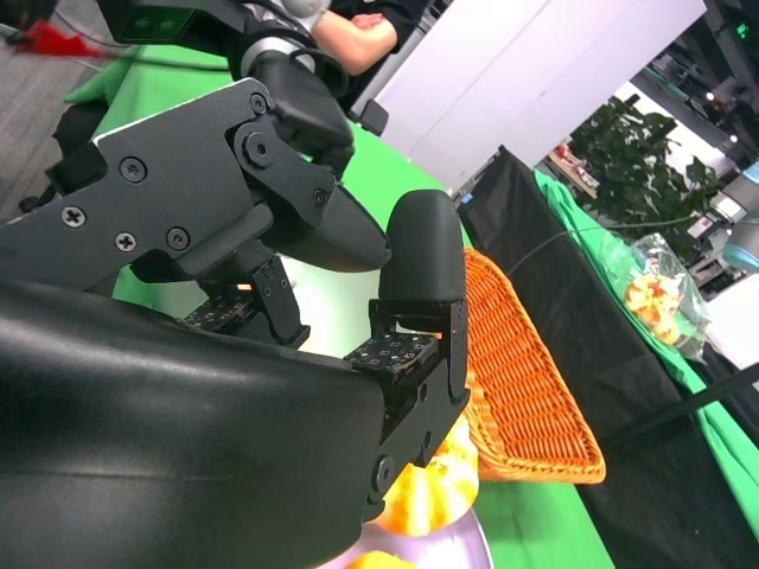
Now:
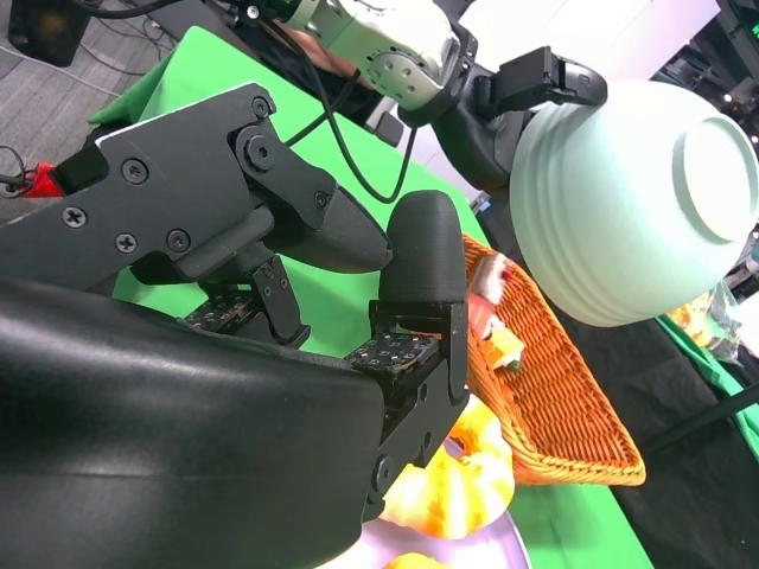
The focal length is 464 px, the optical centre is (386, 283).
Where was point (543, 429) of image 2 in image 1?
[511, 426]
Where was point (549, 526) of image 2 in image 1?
[512, 520]
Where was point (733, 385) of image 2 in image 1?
[696, 383]
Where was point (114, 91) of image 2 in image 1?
[91, 64]
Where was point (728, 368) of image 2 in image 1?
[693, 365]
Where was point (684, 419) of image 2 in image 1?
[649, 414]
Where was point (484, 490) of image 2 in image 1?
[448, 490]
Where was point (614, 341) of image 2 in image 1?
[587, 338]
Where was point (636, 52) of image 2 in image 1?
[623, 48]
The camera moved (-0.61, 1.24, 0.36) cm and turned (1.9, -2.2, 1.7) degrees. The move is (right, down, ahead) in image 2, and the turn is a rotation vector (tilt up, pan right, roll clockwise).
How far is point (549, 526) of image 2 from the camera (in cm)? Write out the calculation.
Match in image 1: (512, 520)
Lens distortion: small
Corrected for the turn = (512, 520) rotated by (-1.9, 2.2, -1.7) degrees = (541, 538)
Shift in y = 538 - 526 = 12 px
Pixels from centre = 538 - 283 = 255 px
Depth = (focal length × move down - pixels from centre × move ahead) / shift = (464 × 1.24 - 255 × 0.36) / 12 = (575.36 - 91.8) / 12 = 483.56 / 12 = 40.3 cm
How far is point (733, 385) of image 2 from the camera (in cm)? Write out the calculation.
Match in image 1: (696, 383)
Lens distortion: small
Corrected for the turn = (696, 383) rotated by (-1.9, 2.2, -1.7) degrees = (728, 392)
Shift in y = 392 - 385 = 7 px, too small to triangulate
Depth ≈ 82.8 cm
